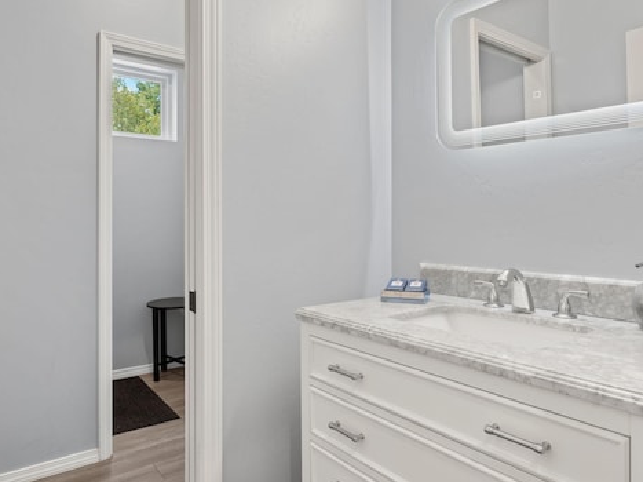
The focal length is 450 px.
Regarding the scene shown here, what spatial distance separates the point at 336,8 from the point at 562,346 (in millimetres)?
1394

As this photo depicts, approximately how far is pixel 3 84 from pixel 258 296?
1.60 m

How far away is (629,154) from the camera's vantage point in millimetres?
1201

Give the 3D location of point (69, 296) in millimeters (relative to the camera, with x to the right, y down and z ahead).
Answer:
(-1243, 273, 2231)

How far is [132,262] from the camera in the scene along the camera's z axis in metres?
3.54

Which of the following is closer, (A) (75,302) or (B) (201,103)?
(B) (201,103)

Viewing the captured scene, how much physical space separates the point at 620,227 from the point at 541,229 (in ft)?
0.69

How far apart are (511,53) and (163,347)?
3141 millimetres

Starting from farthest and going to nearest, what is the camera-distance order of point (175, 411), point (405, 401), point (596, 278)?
point (175, 411)
point (596, 278)
point (405, 401)

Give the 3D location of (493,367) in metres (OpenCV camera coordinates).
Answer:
(0.32, 0.23, 0.85)

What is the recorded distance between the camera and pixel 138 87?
360 cm

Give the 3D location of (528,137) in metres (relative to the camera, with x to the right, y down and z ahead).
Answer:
(0.64, -0.33, 1.42)

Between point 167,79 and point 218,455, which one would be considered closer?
point 218,455

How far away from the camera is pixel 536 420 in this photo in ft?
2.66

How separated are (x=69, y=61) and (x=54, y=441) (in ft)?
6.05

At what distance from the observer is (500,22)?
4.88 ft

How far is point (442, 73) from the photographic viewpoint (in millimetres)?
1644

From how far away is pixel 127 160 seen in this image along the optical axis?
3449mm

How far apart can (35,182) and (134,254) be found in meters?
1.50

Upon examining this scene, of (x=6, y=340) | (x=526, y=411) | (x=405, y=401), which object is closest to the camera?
(x=526, y=411)

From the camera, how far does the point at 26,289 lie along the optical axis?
2116 mm

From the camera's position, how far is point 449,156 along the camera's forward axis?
1633 millimetres

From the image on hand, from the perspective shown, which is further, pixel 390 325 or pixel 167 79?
pixel 167 79
